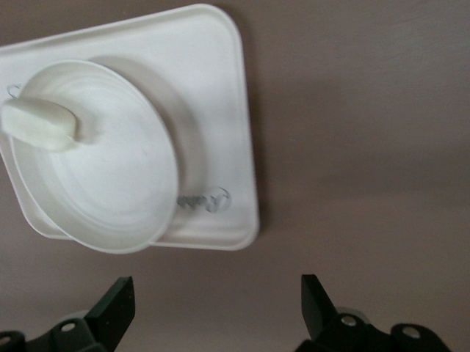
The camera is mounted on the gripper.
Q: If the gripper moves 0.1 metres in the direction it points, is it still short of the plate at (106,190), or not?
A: yes
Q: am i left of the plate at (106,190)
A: no
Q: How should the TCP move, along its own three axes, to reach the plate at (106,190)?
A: left: 0.135 metres, up: 0.026 metres, forward: 0.163 metres
